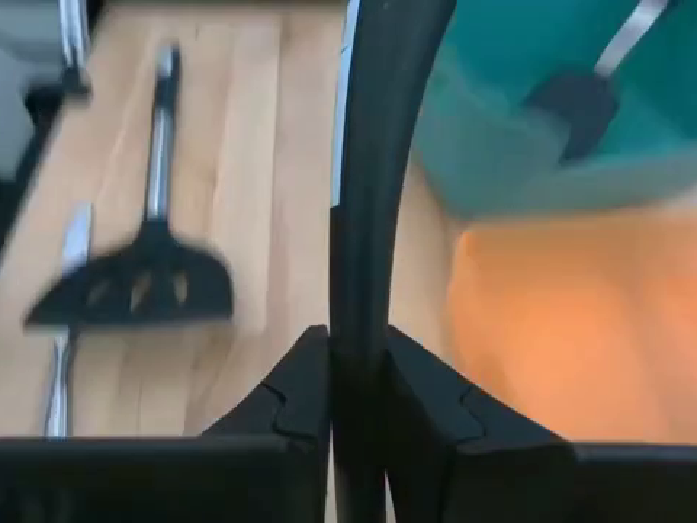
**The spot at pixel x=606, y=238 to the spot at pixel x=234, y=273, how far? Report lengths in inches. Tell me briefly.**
~11.7 in

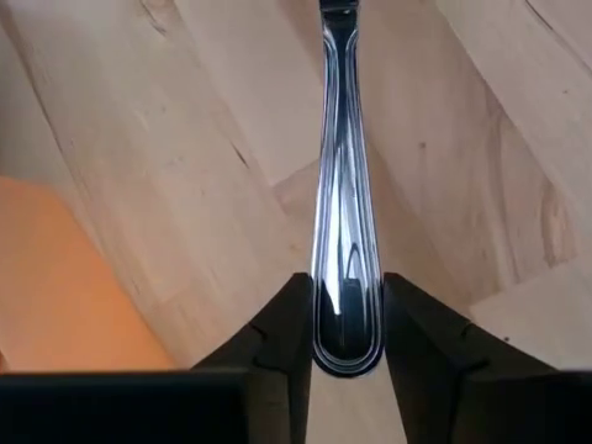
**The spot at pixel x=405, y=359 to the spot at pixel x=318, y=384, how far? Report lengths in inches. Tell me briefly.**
~3.1 in

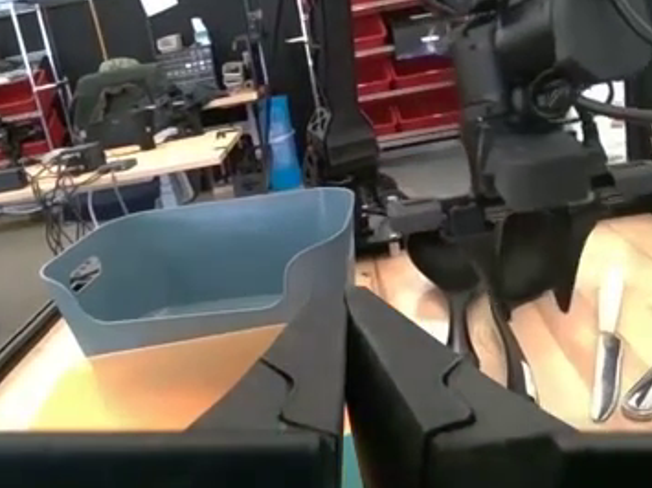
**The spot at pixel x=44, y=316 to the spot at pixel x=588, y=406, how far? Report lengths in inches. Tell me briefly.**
~22.5 in

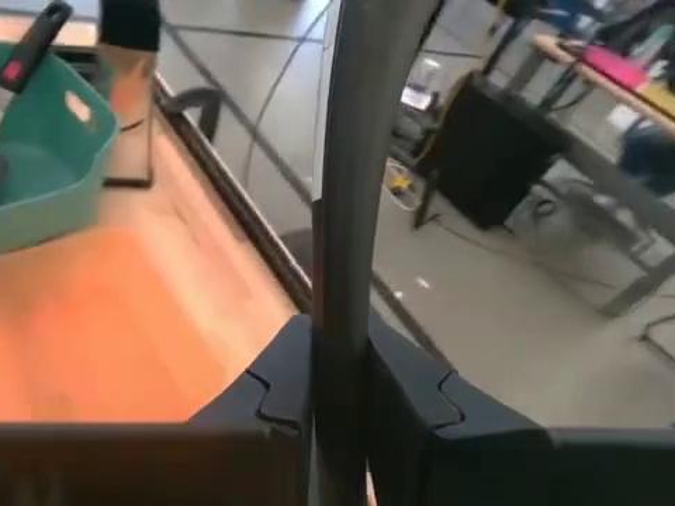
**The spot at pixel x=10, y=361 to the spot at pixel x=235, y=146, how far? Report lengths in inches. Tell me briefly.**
~75.8 in

